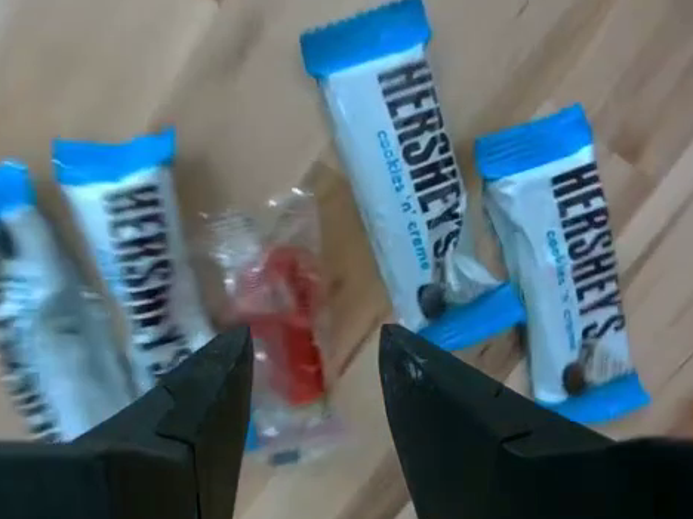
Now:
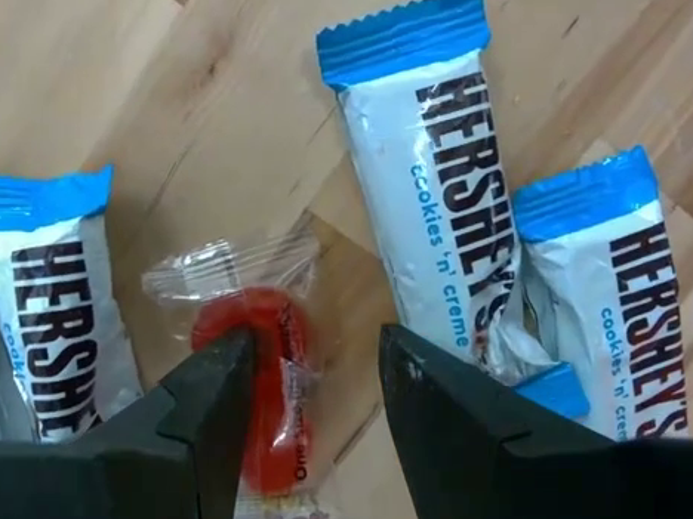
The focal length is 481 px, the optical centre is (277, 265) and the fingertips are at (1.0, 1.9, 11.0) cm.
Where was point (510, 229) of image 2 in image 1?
[456, 178]
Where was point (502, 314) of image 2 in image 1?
[455, 245]
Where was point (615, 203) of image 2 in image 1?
[556, 148]
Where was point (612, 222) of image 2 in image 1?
[554, 163]
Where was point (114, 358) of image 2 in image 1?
[183, 279]
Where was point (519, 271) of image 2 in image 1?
[466, 211]
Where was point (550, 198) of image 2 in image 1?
[505, 146]
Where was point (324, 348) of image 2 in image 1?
[332, 272]
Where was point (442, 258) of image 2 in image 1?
[405, 200]
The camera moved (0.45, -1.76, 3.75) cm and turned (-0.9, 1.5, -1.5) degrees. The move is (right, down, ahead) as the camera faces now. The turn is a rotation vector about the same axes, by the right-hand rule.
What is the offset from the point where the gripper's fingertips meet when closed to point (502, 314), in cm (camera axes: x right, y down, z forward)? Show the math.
Match in image 1: (455, 245)
Lens distortion: small
With the camera's turn undone = (455, 245) rotated by (0.9, -1.5, 1.5) degrees = (441, 242)
Shift in y = 242 - 314 = -72 px
Pixels from centre = 242 - 265 = -23 px
Depth = (focal length * move down - pixels from centre * move ahead) / shift = (481 * (-1.76) - (-23) * 3.75) / (-72) = (-846.56 - (-86.25)) / (-72) = -760.31 / (-72) = 10.6 cm
Right of the camera = (x - centre x) * depth / focal length = (502 - 277) * 10.6 / 481 = 5.0 cm
Down from the camera = (y - centre y) * depth / focal length = (314 - 265) * 10.6 / 481 = 1.1 cm
From the fingertips = (right, down, depth) - fingertips = (5.0, 1.1, 10.6) - (1.0, 1.9, 11.0) = (4.0, -0.8, -0.4) cm
Would closing now pinch that exact spot? maybe
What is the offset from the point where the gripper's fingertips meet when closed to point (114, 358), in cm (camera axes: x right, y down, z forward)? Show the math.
Match in image 1: (183, 279)
Lens distortion: small
With the camera's turn undone = (183, 279) rotated by (0.9, -1.5, 1.5) degrees = (170, 269)
Shift in y = 269 - 358 = -89 px
Pixels from centre = 269 - 265 = 4 px
Depth = (focal length * move down - pixels from centre * move ahead) / shift = (481 * (-1.76) - 4 * 3.75) / (-89) = (-846.56 - 15) / (-89) = -861.56 / (-89) = 9.7 cm
Right of the camera = (x - centre x) * depth / focal length = (114 - 277) * 9.7 / 481 = -3.3 cm
Down from the camera = (y - centre y) * depth / focal length = (358 - 265) * 9.7 / 481 = 1.9 cm
From the fingertips = (right, down, depth) - fingertips = (-3.3, 1.9, 9.7) - (1.0, 1.9, 11.0) = (-4.3, 0.0, -1.3) cm
Would closing now pinch that exact spot? maybe
